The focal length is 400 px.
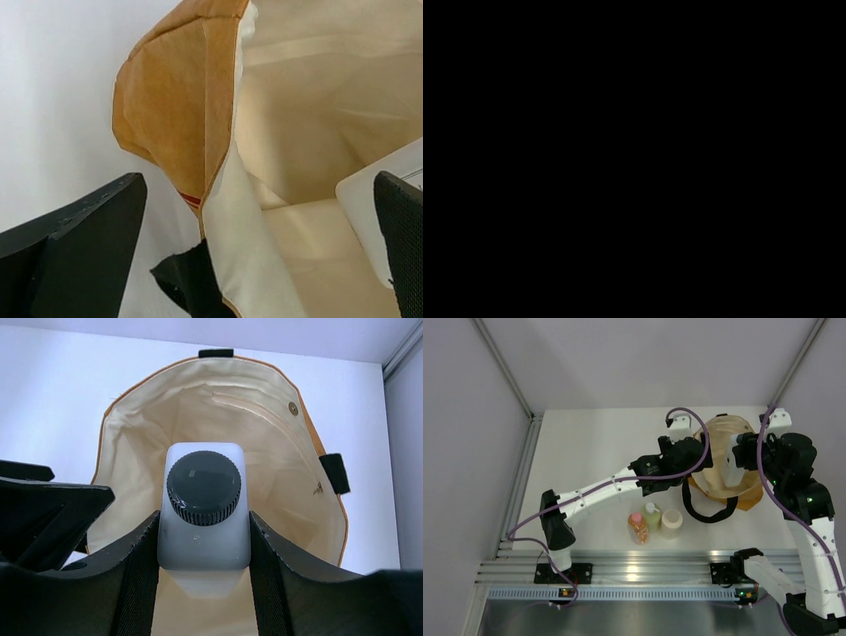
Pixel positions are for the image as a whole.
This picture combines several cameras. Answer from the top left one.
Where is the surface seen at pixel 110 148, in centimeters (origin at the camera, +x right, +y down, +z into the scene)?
(-10.2, -1.2, 41.7)

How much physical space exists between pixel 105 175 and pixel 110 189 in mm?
290

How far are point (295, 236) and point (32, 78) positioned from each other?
301mm

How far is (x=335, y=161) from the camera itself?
475mm

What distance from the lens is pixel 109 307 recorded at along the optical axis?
123mm

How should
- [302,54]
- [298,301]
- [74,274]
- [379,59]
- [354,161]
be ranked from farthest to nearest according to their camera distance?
[354,161]
[302,54]
[379,59]
[298,301]
[74,274]

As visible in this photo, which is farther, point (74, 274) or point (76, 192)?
point (76, 192)

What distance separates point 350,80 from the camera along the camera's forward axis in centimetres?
36.7

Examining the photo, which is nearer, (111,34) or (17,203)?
(17,203)

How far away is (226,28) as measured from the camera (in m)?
0.156

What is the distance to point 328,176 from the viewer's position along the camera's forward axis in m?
0.469

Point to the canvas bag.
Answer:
(177, 91)

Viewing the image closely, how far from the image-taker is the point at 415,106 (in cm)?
33.4

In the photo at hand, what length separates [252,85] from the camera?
1.422 ft

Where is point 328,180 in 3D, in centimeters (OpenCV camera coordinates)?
(14.2, 2.6, 46.8)

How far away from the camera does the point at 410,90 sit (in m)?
0.326

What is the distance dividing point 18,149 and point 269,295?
11.48 inches

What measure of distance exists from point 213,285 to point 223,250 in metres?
0.017
